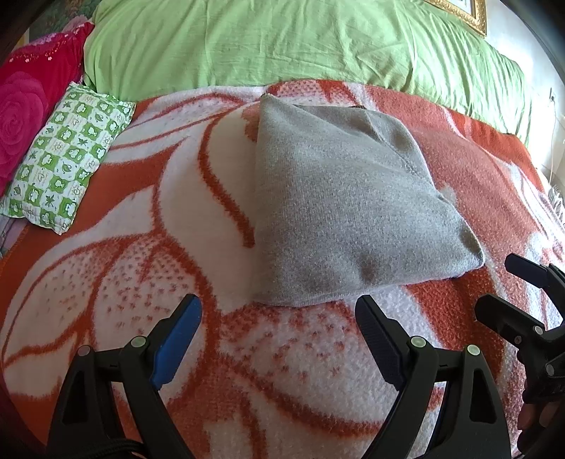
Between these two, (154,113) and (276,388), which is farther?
(154,113)

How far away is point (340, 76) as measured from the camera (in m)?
0.353

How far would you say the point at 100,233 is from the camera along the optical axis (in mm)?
237

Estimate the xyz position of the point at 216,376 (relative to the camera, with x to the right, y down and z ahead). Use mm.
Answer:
(-48, 108, 142)

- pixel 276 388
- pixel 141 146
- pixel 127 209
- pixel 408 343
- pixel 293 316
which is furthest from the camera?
pixel 141 146

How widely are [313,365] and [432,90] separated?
0.584m

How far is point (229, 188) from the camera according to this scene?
27.0 centimetres

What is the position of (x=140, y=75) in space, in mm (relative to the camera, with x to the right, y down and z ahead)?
(-309, -365, 311)

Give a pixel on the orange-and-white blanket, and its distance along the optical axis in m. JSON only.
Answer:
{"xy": [141, 268], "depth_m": 0.205}

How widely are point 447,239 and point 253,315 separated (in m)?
0.196

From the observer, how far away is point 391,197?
0.581 feet

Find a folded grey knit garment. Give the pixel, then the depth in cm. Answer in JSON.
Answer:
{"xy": [349, 208], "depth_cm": 16.8}

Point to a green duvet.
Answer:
(300, 42)

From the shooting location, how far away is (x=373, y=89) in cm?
35.5

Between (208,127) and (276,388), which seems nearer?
(276,388)

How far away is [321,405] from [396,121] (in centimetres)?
36.8

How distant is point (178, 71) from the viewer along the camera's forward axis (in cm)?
32.8

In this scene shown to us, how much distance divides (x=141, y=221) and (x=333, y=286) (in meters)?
0.243

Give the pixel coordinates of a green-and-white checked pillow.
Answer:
(67, 159)

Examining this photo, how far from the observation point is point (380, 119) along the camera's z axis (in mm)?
271

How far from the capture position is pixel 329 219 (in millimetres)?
165
